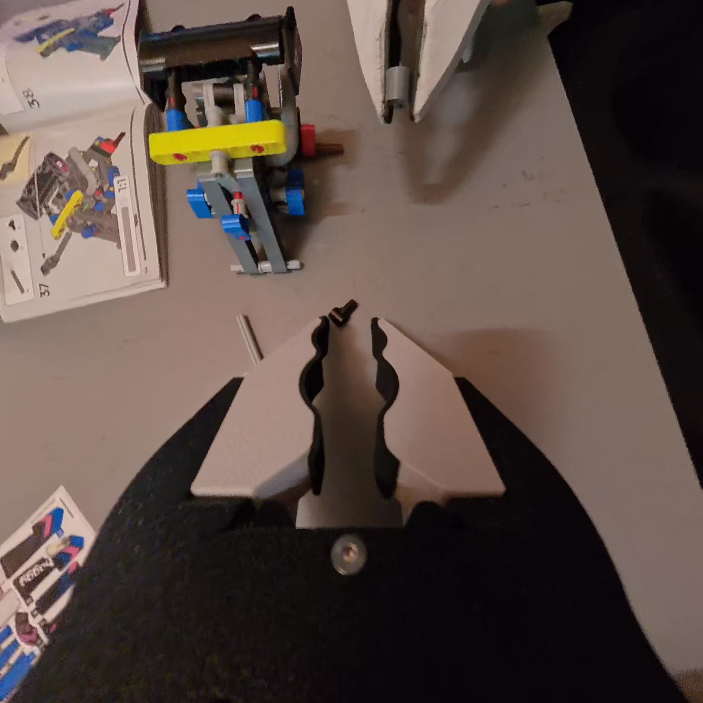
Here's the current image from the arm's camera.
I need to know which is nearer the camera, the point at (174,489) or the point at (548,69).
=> the point at (174,489)
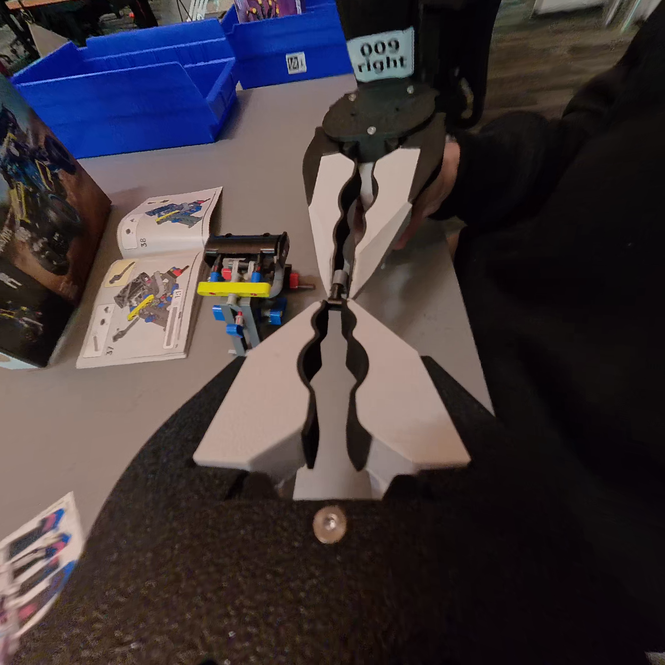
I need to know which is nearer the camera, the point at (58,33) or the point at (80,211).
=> the point at (80,211)
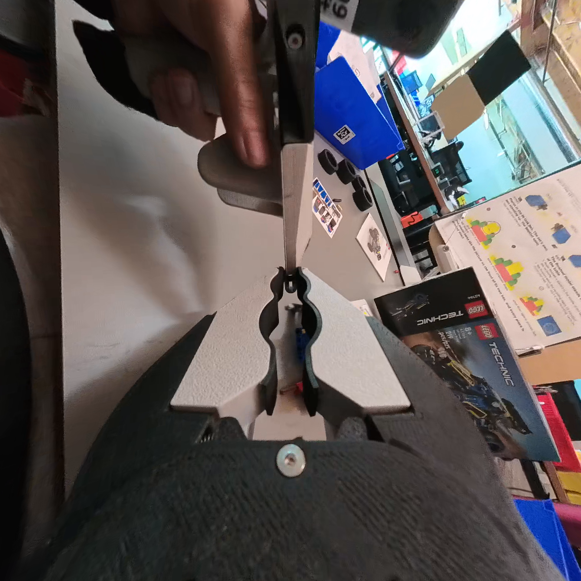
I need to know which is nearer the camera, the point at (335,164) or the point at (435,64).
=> the point at (335,164)
